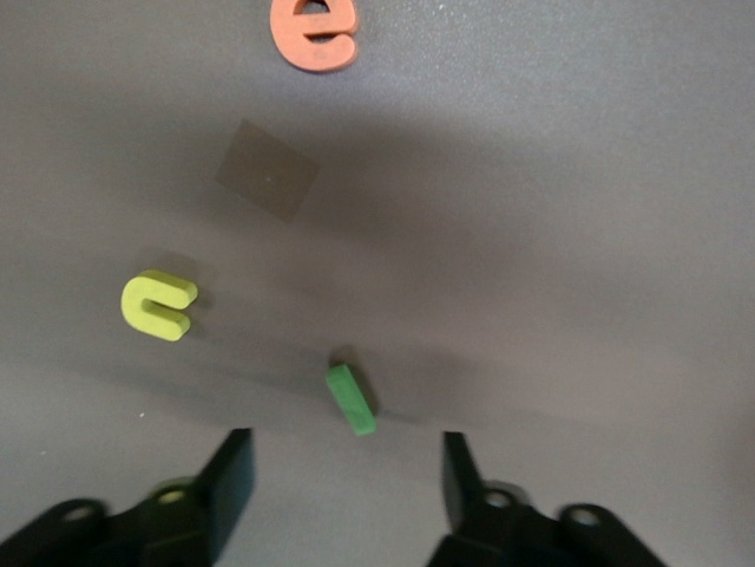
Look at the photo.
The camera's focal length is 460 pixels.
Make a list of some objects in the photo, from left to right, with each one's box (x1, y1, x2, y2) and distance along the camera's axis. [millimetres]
1. yellow letter: [122, 269, 198, 341], 176 mm
2. brown square: [216, 120, 319, 221], 157 mm
3. green block: [327, 364, 376, 436], 179 mm

